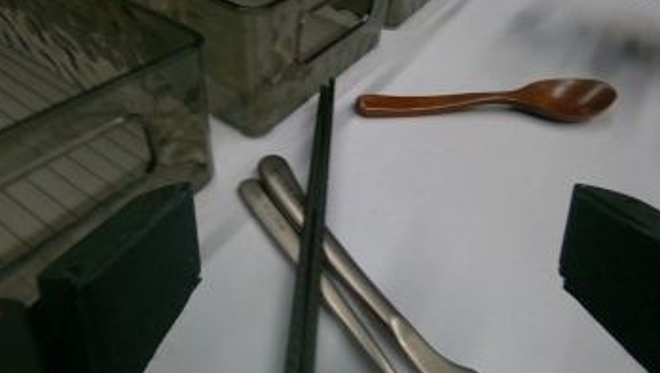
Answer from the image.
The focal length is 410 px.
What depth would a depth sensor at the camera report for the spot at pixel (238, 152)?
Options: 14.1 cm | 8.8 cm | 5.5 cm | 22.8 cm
22.8 cm
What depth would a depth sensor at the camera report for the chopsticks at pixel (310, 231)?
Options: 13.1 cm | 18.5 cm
18.5 cm
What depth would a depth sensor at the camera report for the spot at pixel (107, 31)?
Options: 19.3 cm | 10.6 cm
19.3 cm
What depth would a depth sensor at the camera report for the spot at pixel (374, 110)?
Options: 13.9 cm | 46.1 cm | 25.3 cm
25.3 cm
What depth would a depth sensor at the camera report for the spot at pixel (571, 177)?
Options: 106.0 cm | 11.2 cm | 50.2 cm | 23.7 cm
23.7 cm
